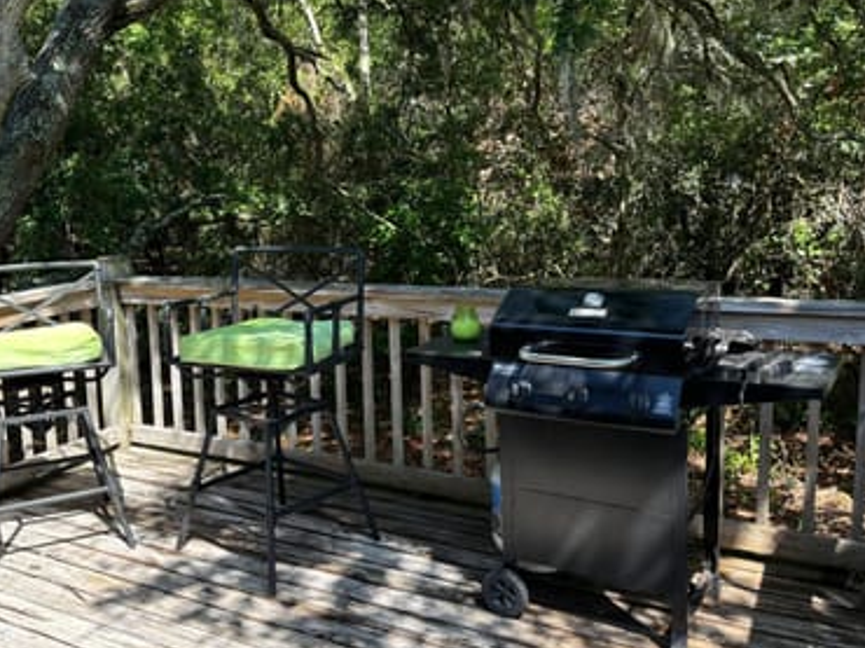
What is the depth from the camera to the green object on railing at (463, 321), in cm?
276.9
